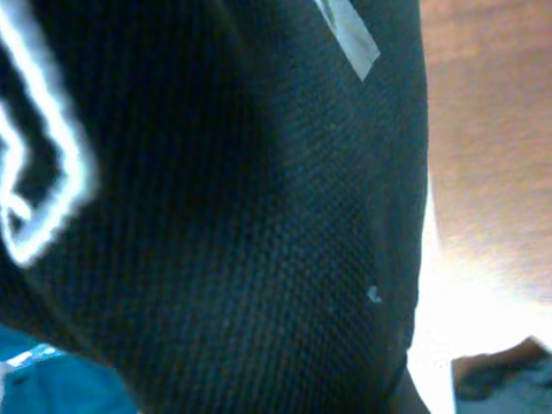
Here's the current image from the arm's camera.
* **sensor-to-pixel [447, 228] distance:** 0.36 meters.
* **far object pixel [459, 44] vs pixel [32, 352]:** Pixel [459, 44].
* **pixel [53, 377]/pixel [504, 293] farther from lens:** Pixel [504, 293].
